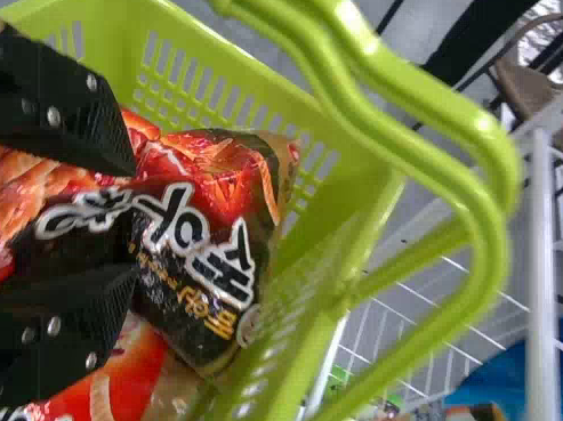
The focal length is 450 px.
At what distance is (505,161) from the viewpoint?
0.358 ft

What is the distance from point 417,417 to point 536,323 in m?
0.24

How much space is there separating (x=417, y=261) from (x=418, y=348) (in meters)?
0.05

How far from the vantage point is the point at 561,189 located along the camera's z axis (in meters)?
1.86

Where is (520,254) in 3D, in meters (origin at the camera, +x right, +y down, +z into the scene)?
(0.995, 0.186, 1.843)

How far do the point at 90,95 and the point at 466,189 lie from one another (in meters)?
0.12

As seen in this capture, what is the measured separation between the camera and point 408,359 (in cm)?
13.2

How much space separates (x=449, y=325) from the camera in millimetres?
121

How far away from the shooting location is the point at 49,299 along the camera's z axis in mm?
139

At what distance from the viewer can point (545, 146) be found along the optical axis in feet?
1.00

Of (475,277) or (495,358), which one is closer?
(475,277)

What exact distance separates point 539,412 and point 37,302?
19.5 centimetres

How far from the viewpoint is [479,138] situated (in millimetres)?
107

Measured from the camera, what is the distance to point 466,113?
105 mm

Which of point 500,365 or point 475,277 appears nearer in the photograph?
point 475,277

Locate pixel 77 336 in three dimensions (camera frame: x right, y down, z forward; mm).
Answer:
(-63, 39, 138)

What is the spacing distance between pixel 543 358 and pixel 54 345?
19.7 centimetres

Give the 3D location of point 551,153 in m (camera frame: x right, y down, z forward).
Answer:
(0.186, -0.040, 0.305)

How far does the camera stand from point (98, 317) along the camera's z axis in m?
0.15

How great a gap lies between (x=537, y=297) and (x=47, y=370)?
0.21 metres
